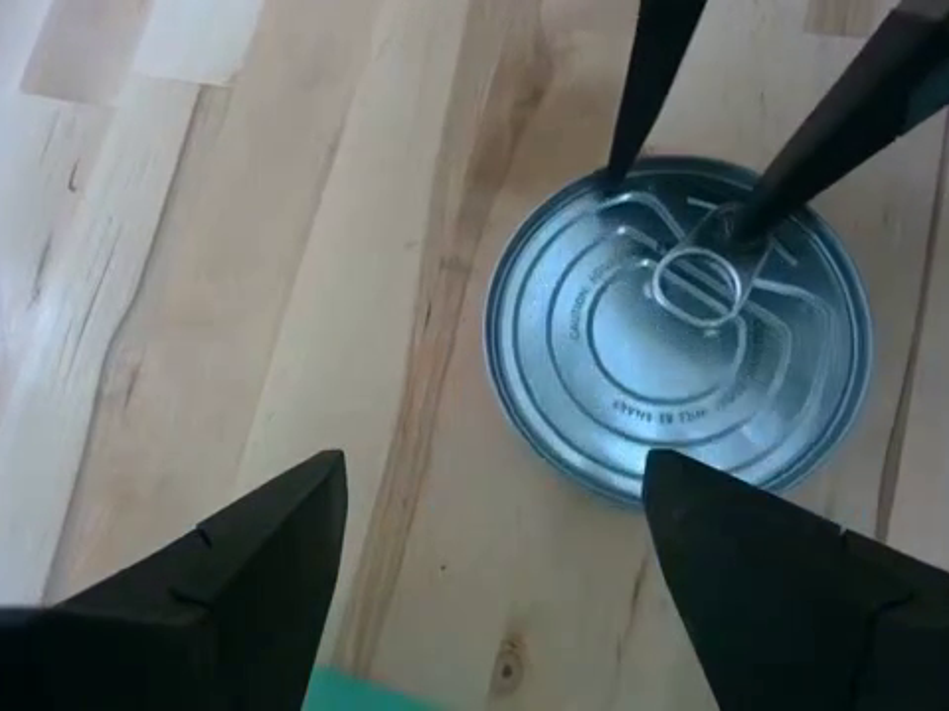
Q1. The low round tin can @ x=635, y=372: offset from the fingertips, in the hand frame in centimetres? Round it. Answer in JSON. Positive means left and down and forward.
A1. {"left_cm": -3, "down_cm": 0, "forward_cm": 4}

